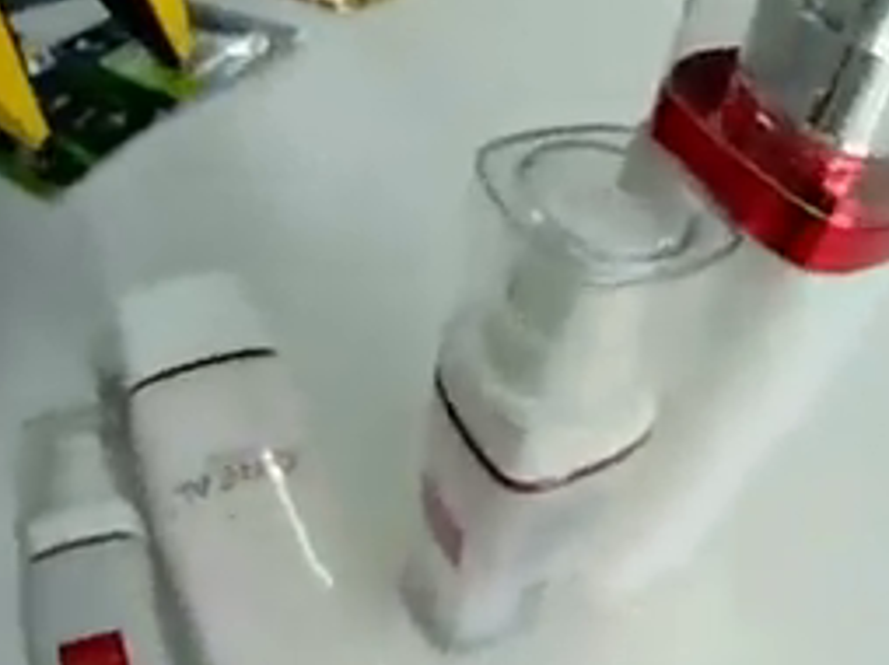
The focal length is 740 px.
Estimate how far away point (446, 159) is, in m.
0.29
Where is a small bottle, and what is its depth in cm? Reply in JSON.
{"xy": [544, 390], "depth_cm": 9.6}
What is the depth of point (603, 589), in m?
0.18
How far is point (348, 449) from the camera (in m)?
0.20
